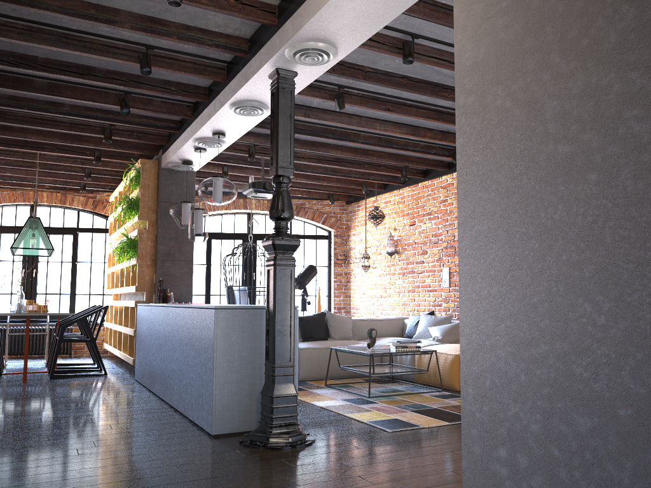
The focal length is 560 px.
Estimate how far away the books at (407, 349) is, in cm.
546.5
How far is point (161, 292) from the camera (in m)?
6.258
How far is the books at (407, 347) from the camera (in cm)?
546.8
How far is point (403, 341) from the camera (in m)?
5.469
